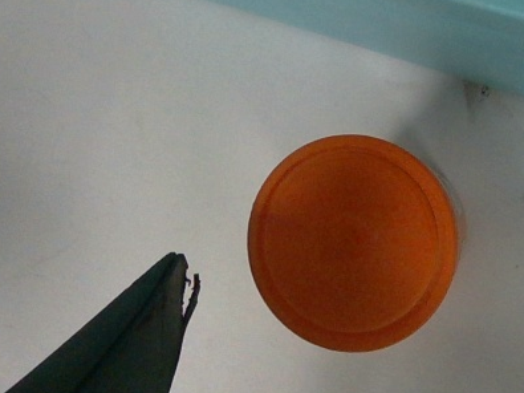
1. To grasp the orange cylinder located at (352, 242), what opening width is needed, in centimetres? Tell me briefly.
Around 4.6 centimetres across.
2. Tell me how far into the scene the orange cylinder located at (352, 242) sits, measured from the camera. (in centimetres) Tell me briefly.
11.3 centimetres.
